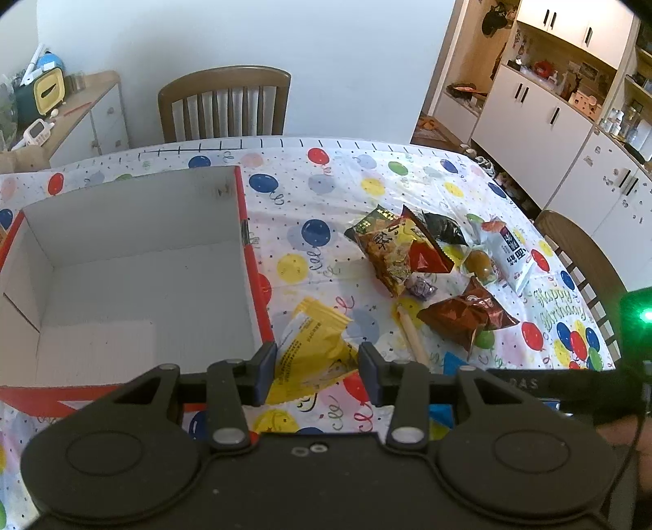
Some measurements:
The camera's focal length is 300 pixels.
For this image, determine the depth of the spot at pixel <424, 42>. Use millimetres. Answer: 921 millimetres.
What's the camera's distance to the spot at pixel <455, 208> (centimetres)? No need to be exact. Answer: 49 centimetres.
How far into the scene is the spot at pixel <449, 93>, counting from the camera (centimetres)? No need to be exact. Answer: 237 centimetres.
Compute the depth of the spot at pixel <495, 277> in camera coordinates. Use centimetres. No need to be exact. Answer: 39 centimetres.
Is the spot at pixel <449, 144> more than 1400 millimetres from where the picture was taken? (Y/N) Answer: Y.
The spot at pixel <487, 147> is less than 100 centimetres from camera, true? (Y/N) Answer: N.
